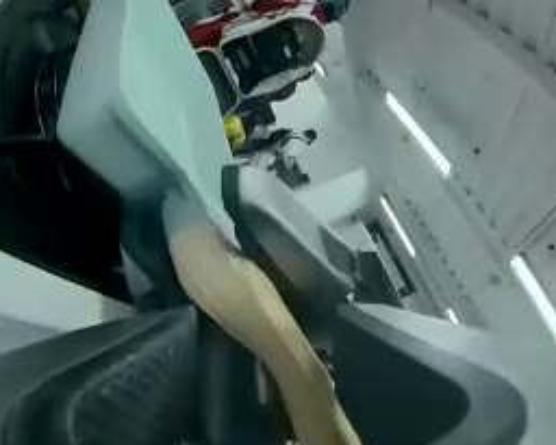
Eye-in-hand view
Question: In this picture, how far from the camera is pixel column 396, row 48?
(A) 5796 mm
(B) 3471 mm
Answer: B

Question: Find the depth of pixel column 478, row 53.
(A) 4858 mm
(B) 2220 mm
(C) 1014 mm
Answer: B

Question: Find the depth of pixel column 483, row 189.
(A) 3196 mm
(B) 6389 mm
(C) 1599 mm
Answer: A

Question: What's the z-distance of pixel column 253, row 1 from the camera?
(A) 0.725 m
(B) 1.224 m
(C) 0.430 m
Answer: B

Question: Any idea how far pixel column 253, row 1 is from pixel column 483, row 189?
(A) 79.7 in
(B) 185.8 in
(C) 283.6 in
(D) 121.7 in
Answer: D

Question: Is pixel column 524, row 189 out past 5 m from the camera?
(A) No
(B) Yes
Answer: A

